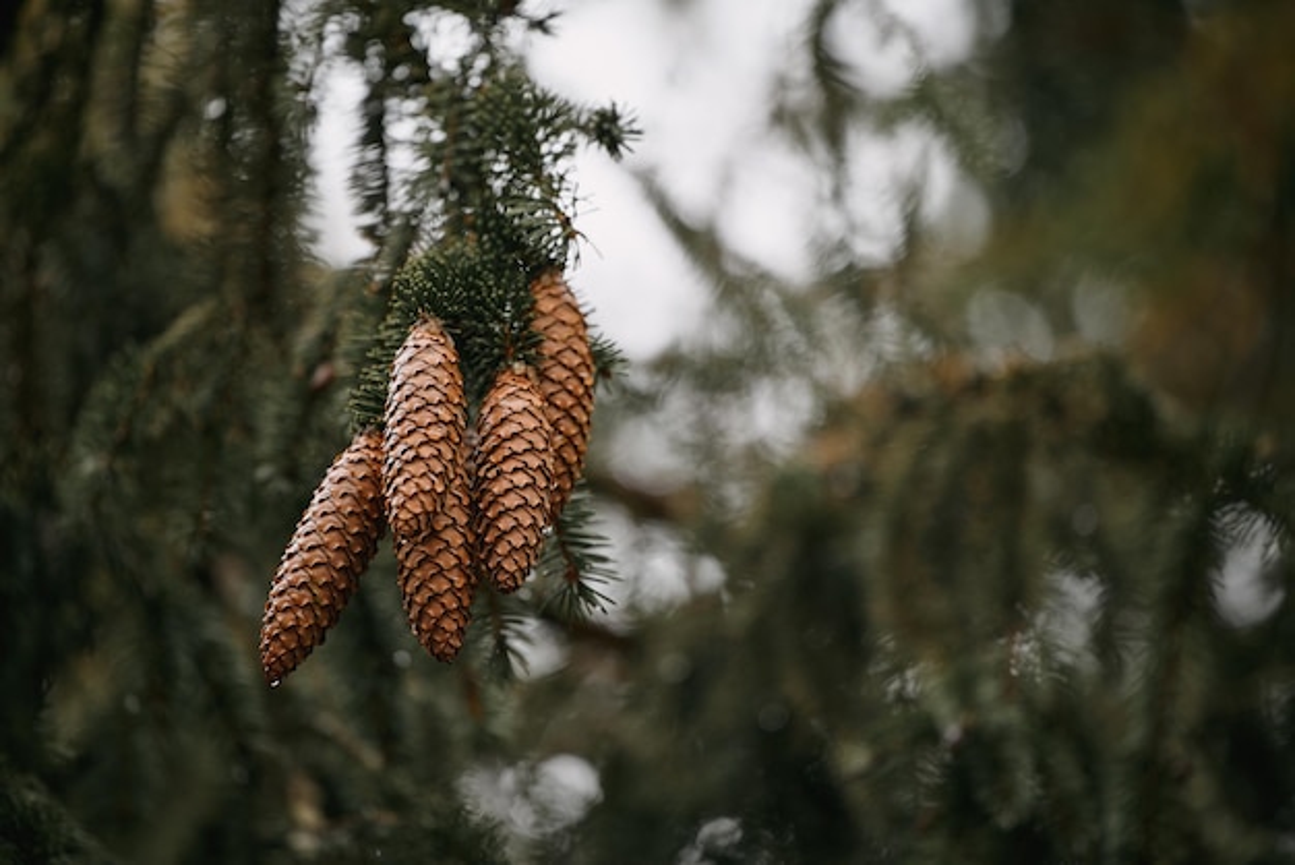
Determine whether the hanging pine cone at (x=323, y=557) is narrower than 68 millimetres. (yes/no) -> yes
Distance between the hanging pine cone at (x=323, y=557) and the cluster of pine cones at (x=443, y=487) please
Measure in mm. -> 71 millimetres
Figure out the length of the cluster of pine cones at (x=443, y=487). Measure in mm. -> 205 millimetres
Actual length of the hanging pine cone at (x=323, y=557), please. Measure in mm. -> 118 millimetres
